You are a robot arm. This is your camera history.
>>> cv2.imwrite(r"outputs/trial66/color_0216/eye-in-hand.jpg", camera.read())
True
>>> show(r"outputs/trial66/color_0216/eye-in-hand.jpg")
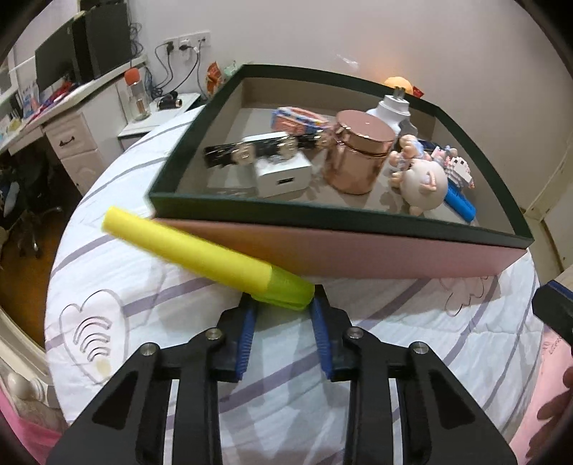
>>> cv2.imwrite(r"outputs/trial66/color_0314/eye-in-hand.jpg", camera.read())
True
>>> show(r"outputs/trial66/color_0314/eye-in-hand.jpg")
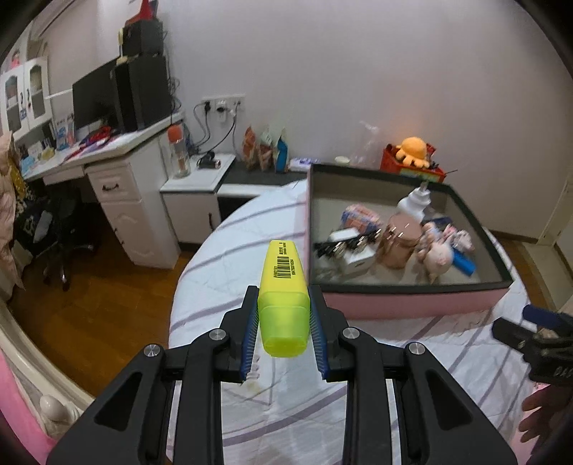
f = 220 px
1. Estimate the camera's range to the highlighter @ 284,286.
109 millimetres.
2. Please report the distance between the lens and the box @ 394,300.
175 millimetres.
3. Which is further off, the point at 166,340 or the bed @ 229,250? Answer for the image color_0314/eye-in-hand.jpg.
The point at 166,340.
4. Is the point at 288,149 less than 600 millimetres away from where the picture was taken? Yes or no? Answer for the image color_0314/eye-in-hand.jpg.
No.
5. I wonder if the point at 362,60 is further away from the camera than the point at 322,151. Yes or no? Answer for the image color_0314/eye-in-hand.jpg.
No.
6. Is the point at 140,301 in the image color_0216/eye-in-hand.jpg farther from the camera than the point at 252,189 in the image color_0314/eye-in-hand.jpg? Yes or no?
No.
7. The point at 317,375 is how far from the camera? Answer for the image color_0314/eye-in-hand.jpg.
163 millimetres.
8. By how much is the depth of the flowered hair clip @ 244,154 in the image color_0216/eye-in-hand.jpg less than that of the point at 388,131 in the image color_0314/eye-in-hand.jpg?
881 millimetres.
